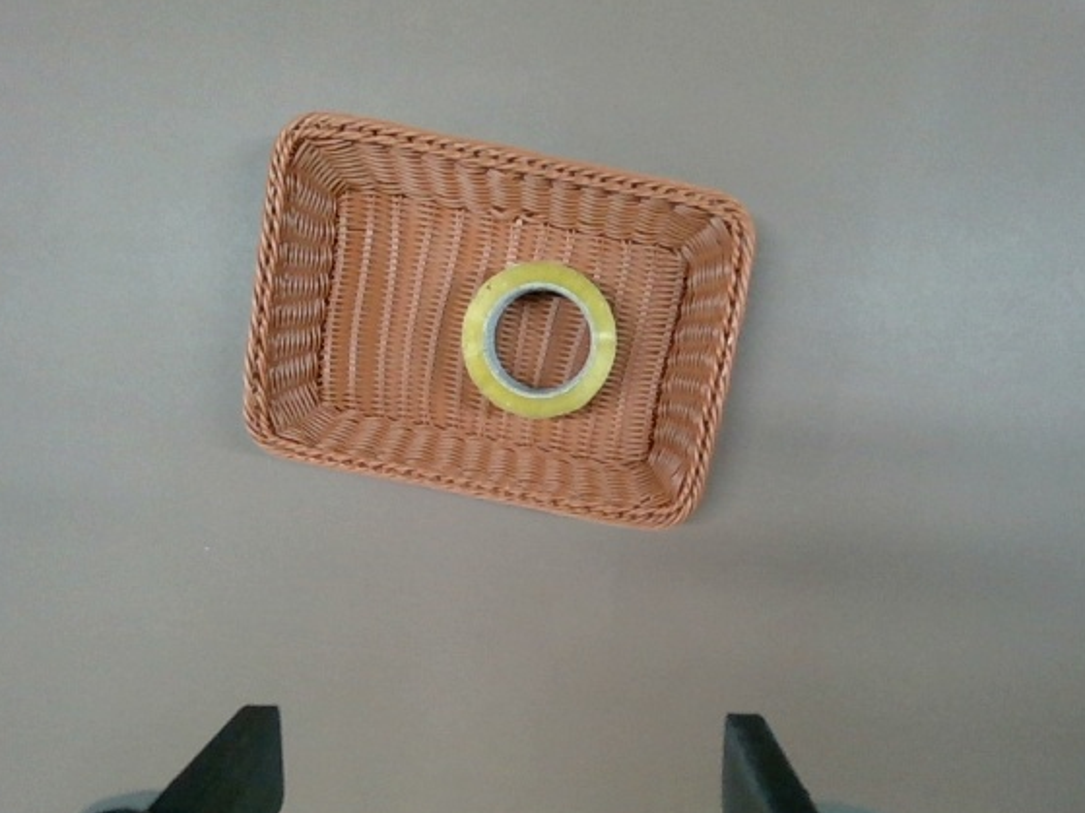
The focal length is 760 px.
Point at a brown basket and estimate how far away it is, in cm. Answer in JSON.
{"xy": [393, 220], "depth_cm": 58.0}
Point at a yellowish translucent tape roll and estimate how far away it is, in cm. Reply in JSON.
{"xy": [509, 286], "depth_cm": 53.7}
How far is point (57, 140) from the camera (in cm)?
57.7
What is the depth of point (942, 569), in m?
0.627
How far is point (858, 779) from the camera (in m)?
0.659
